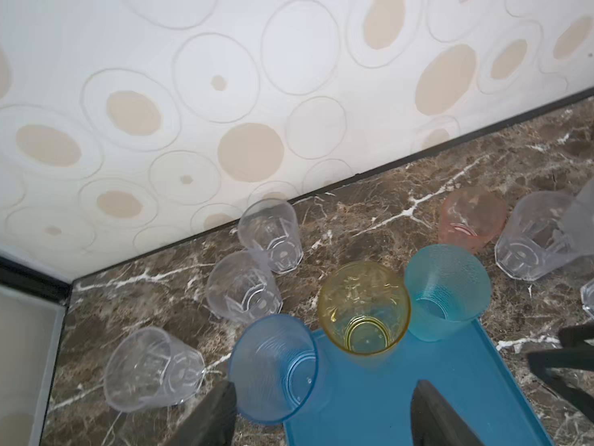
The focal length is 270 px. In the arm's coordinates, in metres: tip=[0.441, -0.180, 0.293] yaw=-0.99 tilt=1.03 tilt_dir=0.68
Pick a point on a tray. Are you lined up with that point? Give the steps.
Tray: pixel (348, 442)
Going straight down, the gripper lands at: (356, 418)
Gap right in the picture ≈ -0.012 m
Gap up in the picture ≈ -0.023 m
Picture right, in the arm's axes = (cos(yaw), sin(yaw)) = (cos(-0.99), sin(-0.99)) = (0.549, -0.836)
Picture up, in the arm's axes = (-sin(yaw), cos(yaw)) = (0.836, 0.549)
Move = gap right * picture right + gap up * picture up = -0.012 * (0.549, -0.836) + (-0.023) * (0.836, 0.549) = (-0.026, -0.003) m
Target = tip + move = (0.441, -0.180) + (-0.026, -0.003) = (0.415, -0.183) m
Length of the move = sqrt((-0.026)^2 + (-0.003)^2) = 0.026 m
Lined up (within 0.02 m)? 0.026 >= 0.02, so no
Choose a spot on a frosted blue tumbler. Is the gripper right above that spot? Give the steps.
Frosted blue tumbler: pixel (444, 278)
Going straight down, the gripper lands at: (356, 418)
Gap right in the picture ≈ 0.106 m
Gap up in the picture ≈ 0.117 m
Picture right, in the arm's axes = (cos(yaw), sin(yaw)) = (cos(-0.99), sin(-0.99)) = (0.549, -0.836)
Picture up, in the arm's axes = (-sin(yaw), cos(yaw)) = (0.836, 0.549)
Move = gap right * picture right + gap up * picture up = 0.106 * (0.549, -0.836) + 0.117 * (0.836, 0.549) = (0.156, -0.024) m
Target = tip + move = (0.441, -0.180) + (0.156, -0.024) = (0.597, -0.204) m
Length of the move = sqrt(0.156^2 + (-0.024)^2) = 0.158 m
Lined up (within 0.02 m)? 0.158 >= 0.02, so no
